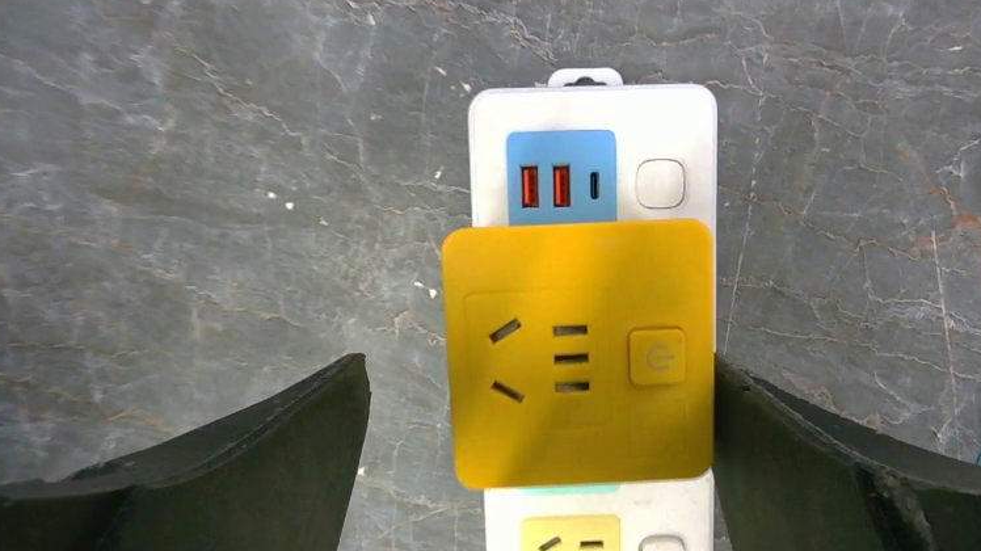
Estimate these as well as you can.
lateral correction for the yellow plug at 581,312 = right
